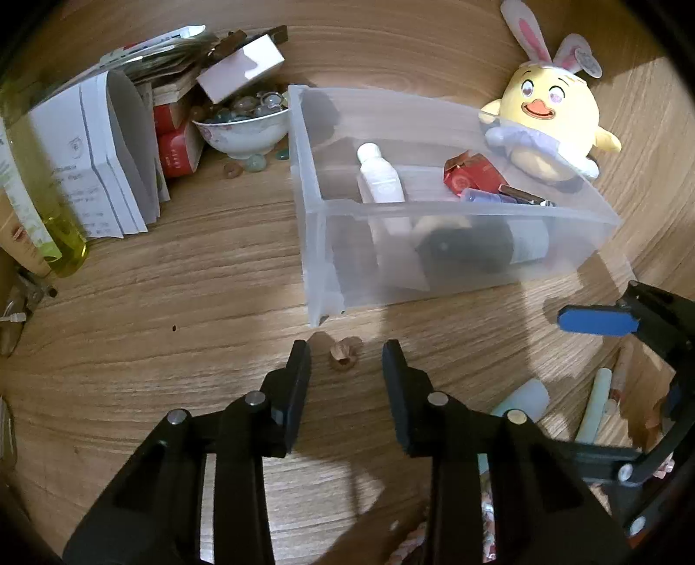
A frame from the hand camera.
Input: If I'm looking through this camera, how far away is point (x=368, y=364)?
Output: 0.130 m
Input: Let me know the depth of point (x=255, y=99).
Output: 0.186 m
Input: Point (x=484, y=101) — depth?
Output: 0.301 m
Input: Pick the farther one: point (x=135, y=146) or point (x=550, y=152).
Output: point (x=550, y=152)
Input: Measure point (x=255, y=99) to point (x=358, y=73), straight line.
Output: 0.142 m
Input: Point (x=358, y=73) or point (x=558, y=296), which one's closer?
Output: point (x=558, y=296)
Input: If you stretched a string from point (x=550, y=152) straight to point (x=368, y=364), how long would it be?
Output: 0.304 m
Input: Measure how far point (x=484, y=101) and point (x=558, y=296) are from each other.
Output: 0.321 m
